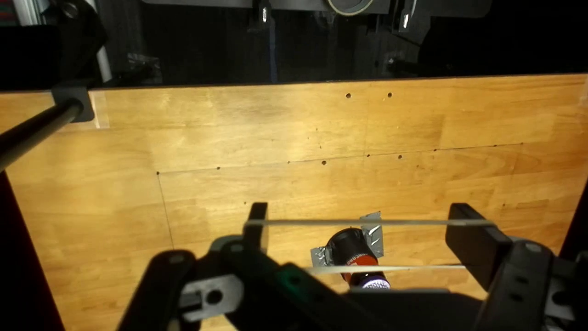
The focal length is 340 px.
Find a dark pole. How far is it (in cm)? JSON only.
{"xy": [21, 138], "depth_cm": 35.6}
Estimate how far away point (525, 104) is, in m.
0.693
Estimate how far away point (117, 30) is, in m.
1.112
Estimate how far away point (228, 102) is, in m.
0.563
